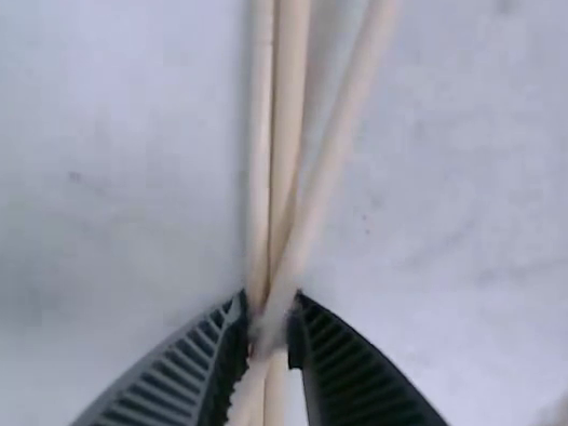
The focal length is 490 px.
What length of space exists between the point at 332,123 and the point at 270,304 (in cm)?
4.9

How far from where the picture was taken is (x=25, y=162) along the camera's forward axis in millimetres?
126

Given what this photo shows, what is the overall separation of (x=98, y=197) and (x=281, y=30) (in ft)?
0.21

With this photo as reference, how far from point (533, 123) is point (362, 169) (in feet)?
0.14

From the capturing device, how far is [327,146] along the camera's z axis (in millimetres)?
118

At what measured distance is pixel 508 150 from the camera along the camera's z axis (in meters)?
0.12

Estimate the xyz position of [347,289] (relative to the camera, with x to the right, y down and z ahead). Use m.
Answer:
(0.018, 0.021, 0.135)

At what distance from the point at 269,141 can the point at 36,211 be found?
66 millimetres

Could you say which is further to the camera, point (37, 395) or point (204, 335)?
point (37, 395)

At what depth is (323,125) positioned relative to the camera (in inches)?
4.64

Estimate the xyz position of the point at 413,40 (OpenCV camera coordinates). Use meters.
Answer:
(0.029, -0.039, 0.112)

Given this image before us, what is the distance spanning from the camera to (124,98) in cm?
11.9

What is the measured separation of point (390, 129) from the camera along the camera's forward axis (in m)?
0.12

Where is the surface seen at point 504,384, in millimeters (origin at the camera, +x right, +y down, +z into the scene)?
(65, 50, 142)

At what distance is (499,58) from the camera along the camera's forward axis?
4.43 inches

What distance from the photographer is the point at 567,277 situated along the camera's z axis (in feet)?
0.43

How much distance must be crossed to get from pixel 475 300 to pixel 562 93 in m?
0.06

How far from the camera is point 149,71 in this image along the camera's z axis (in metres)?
0.12
